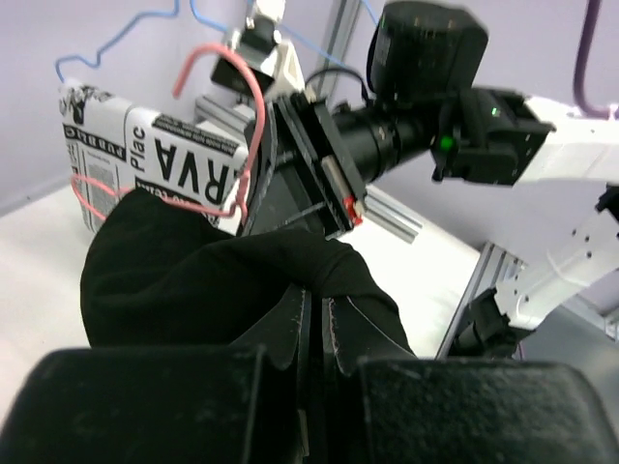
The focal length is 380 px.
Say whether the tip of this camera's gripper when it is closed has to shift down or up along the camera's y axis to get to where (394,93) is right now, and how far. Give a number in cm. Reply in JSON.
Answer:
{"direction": "up", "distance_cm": 11.9}

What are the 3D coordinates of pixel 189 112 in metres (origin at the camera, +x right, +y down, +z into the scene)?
(-0.304, -0.291, 0.911)

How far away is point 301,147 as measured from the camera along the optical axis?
24.5 cm

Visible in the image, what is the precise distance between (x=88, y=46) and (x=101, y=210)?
29.9 cm

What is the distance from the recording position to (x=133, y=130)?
42.3 centimetres

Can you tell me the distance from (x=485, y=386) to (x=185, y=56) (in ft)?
2.971

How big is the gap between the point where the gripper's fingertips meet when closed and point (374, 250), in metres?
0.640

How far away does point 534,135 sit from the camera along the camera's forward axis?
11.35 inches

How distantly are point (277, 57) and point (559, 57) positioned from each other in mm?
593

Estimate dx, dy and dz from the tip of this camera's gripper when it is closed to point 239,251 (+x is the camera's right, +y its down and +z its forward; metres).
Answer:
(-0.030, -0.012, -0.003)

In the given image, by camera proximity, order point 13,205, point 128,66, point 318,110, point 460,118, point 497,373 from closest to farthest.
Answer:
point 497,373, point 318,110, point 460,118, point 13,205, point 128,66

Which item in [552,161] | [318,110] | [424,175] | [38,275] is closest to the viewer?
[318,110]

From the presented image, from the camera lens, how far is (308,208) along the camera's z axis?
10.15 inches

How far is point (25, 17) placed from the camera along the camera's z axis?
0.514m

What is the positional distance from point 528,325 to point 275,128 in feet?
1.586

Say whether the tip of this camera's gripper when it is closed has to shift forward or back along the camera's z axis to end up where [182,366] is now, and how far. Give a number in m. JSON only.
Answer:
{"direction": "back", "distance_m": 0.116}

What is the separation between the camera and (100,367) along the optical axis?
0.033 meters

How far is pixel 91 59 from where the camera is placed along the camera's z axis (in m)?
0.625

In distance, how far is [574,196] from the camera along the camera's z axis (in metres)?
0.725

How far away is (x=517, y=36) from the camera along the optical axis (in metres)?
0.638

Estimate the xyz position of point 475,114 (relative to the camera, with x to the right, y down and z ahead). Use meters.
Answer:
(0.122, -0.089, 0.284)

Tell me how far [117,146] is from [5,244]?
31.3 centimetres

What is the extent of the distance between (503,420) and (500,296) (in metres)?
0.594

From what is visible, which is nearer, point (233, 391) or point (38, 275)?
point (233, 391)

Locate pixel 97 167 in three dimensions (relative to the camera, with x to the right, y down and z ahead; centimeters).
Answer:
(-27.3, -8.2, 47.0)

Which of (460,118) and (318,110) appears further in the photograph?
(460,118)

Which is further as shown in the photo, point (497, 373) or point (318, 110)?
point (318, 110)
